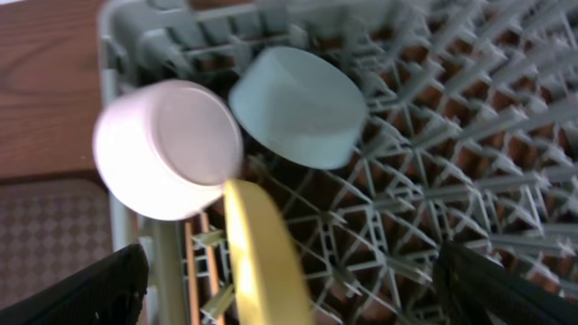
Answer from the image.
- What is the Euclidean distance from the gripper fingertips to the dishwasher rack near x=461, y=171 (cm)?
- around 27.1 centimetres
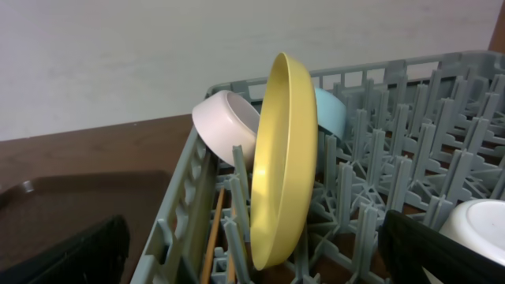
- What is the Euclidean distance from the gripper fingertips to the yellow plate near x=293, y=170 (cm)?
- around 5.9 centimetres
